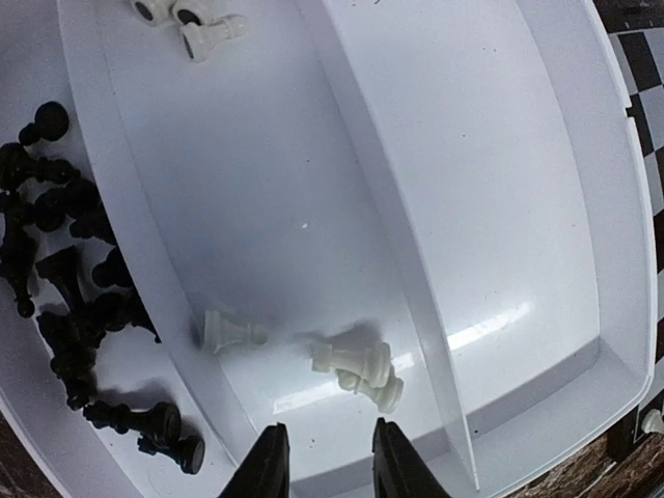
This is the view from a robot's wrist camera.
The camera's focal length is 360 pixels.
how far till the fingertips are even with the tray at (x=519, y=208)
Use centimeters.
6.7 cm.

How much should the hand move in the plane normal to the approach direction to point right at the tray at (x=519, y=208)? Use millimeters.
80 mm to the right, 49 mm up.

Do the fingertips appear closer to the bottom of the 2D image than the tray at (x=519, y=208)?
Yes.

